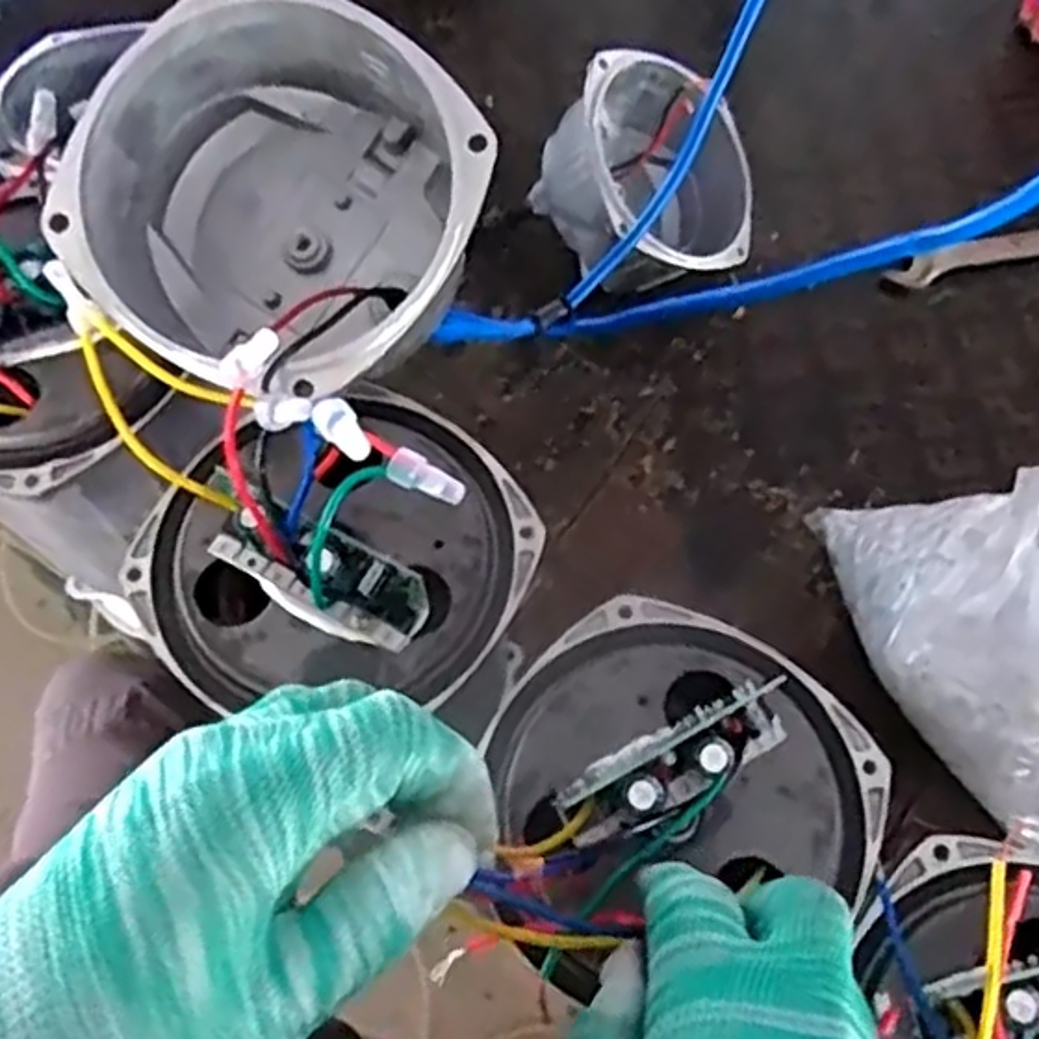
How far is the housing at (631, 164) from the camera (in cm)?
66.0
